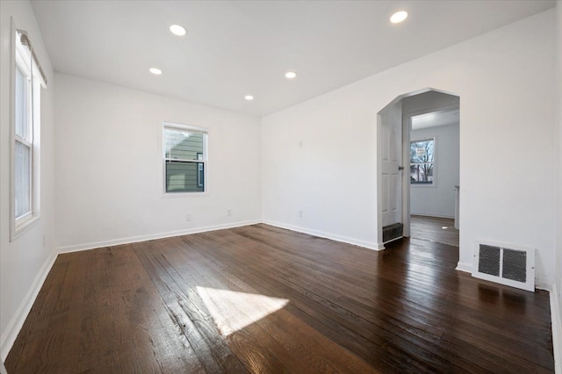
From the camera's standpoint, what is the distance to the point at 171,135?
14.7 ft

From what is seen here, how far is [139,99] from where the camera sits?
402cm

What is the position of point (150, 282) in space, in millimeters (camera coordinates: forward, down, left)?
(2391, 971, 1329)

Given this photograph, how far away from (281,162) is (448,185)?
4981mm

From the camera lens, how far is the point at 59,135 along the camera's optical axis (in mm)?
3352

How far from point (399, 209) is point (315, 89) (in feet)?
8.49

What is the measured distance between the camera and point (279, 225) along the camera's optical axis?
5.23 meters

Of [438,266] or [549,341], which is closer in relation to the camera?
[549,341]

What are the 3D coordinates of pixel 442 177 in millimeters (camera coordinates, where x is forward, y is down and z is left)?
(6793, -267, -4666)

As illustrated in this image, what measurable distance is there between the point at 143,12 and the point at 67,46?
132 cm

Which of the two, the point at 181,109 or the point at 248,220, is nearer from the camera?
the point at 181,109

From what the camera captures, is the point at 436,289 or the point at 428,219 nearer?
the point at 436,289

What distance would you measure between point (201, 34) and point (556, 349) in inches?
146

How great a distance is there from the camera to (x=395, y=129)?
409cm

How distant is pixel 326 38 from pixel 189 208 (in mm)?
3698

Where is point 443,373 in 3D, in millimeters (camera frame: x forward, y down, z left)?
(1246, 991, -861)

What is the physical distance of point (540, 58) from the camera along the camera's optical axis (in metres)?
2.19

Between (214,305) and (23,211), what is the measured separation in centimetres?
203

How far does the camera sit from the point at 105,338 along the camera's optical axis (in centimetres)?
154

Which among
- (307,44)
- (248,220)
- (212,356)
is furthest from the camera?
(248,220)

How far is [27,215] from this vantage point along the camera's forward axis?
2240 millimetres

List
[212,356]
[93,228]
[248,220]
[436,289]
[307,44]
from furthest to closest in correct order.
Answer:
[248,220] > [93,228] > [307,44] > [436,289] > [212,356]

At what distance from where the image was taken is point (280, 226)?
5.20 m
